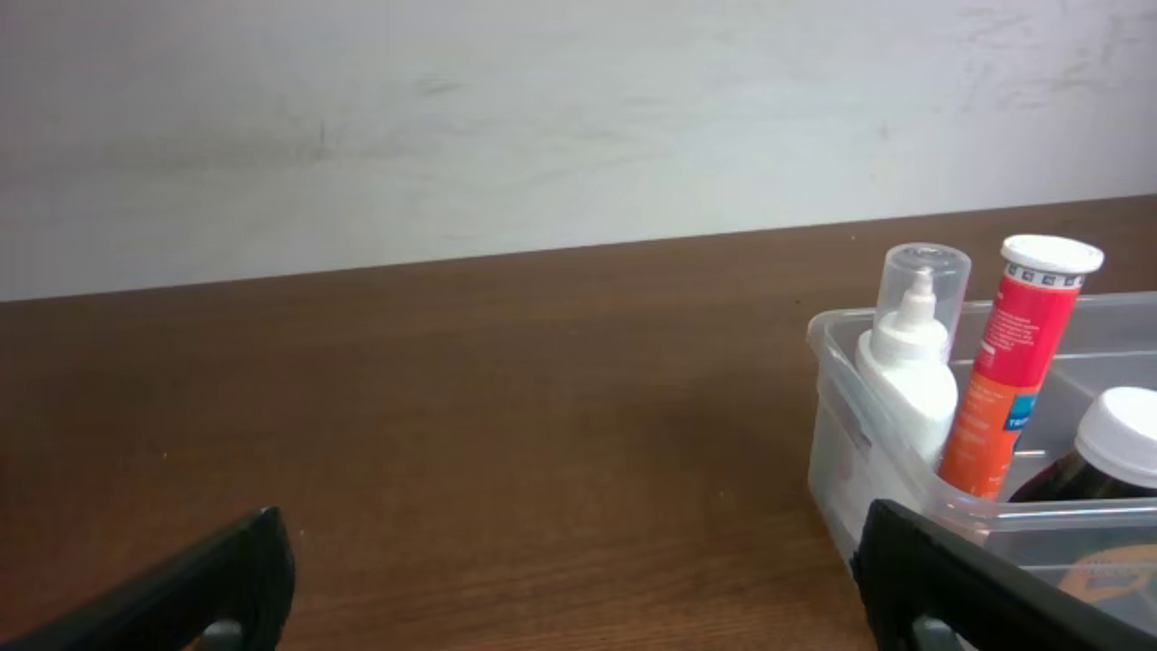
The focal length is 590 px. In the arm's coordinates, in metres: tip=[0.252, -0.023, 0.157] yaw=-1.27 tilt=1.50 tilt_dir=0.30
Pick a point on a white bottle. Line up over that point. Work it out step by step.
White bottle: at (913, 369)
Spot straight below the gripper: below the picture
Offset right in the picture ≈ 0.136 m
Offset up in the picture ≈ 0.136 m
Picture right, in the arm's axes = (cos(yaw), sin(yaw)) = (cos(-1.27), sin(-1.27)) = (0.296, -0.955)
Picture up, in the arm's axes = (-sin(yaw), cos(yaw)) = (0.955, 0.296)
Move = offset right * picture right + offset up * picture up = 0.136 * (0.296, -0.955) + 0.136 * (0.955, 0.296) = (0.170, -0.090) m
New position = tip + move = (0.252, -0.023) + (0.170, -0.090) = (0.422, -0.113) m
Distance to move = sqrt(0.170^2 + (-0.090)^2) = 0.192 m
Lined up before moving (within 0.02 m)? 0.192 >= 0.02, so no
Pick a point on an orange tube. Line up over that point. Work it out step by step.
Orange tube: at (1013, 369)
Spot straight below the gripper: below the picture
Offset right in the picture ≈ 0.195 m
Offset up in the picture ≈ 0.155 m
Picture right, in the arm's axes = (cos(yaw), sin(yaw)) = (cos(-1.27), sin(-1.27)) = (0.296, -0.955)
Picture up, in the arm's axes = (-sin(yaw), cos(yaw)) = (0.955, 0.296)
Move = offset right * picture right + offset up * picture up = 0.195 * (0.296, -0.955) + 0.155 * (0.955, 0.296) = (0.206, -0.140) m
New position = tip + move = (0.252, -0.023) + (0.206, -0.140) = (0.458, -0.163) m
Distance to move = sqrt(0.206^2 + (-0.140)^2) = 0.249 m
Lined up before moving (within 0.02 m)? 0.249 >= 0.02, so no
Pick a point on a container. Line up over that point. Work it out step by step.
Container: at (836, 425)
Spot straight below the gripper: below the picture
Offset right in the picture ≈ 0.118 m
Offset up in the picture ≈ 0.155 m
Picture right, in the arm's axes = (cos(yaw), sin(yaw)) = (cos(-1.27), sin(-1.27)) = (0.296, -0.955)
Picture up, in the arm's axes = (-sin(yaw), cos(yaw)) = (0.955, 0.296)
Move = offset right * picture right + offset up * picture up = 0.118 * (0.296, -0.955) + 0.155 * (0.955, 0.296) = (0.183, -0.067) m
New position = tip + move = (0.252, -0.023) + (0.183, -0.067) = (0.435, -0.090) m
Distance to move = sqrt(0.183^2 + (-0.067)^2) = 0.195 m
Lined up before moving (within 0.02 m)? 0.195 >= 0.02, so no
